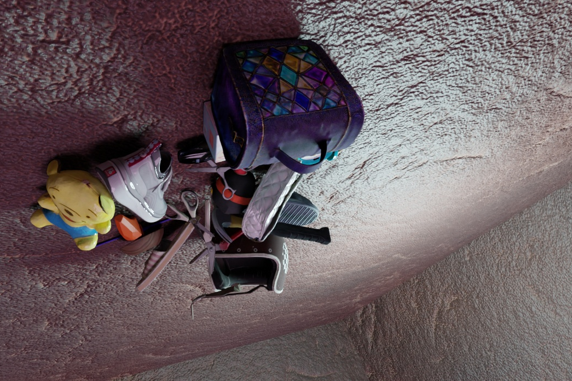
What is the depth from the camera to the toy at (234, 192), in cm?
113.2
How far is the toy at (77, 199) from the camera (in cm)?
94.2
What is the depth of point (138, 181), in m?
0.94
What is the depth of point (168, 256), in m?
1.27
